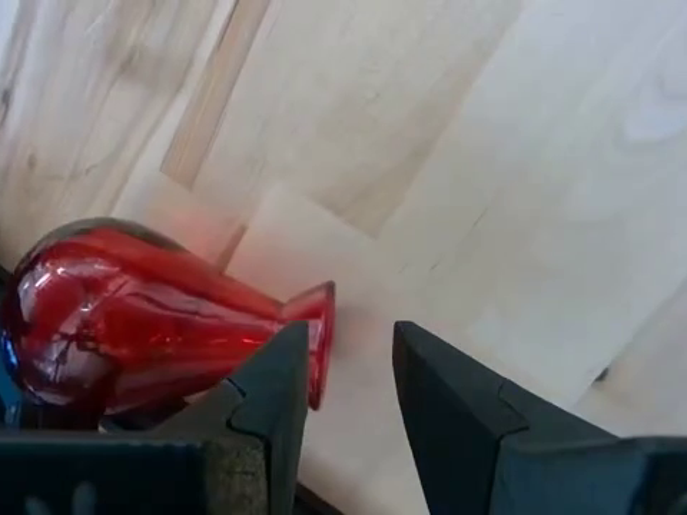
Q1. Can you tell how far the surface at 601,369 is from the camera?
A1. 16.3 centimeters

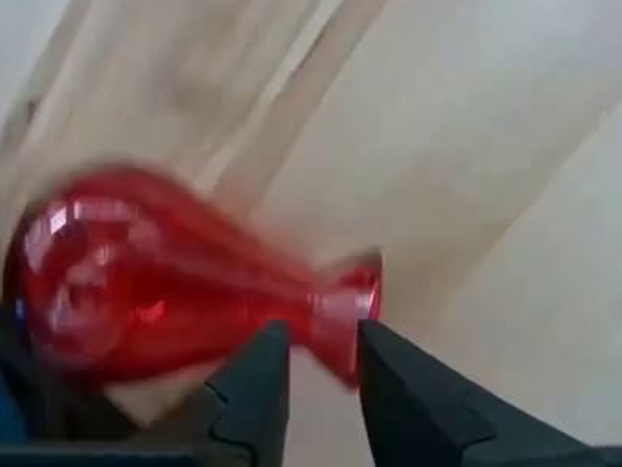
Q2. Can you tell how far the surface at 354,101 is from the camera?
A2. 17.5 centimeters

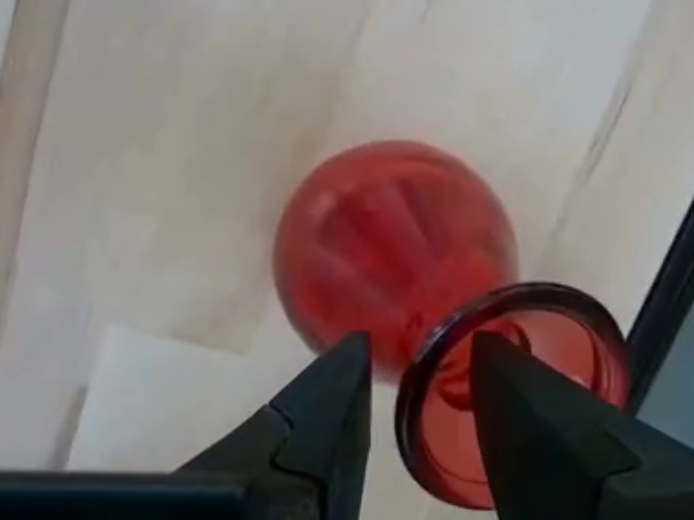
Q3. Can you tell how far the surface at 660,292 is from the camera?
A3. 22.8 centimeters

